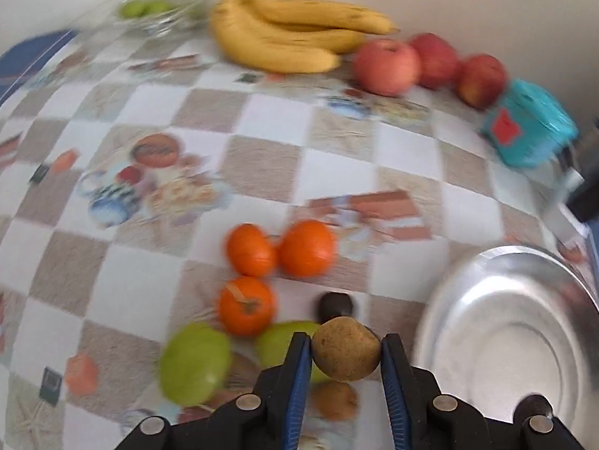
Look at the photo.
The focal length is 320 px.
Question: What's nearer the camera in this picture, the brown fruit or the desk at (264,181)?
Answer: Should be the brown fruit.

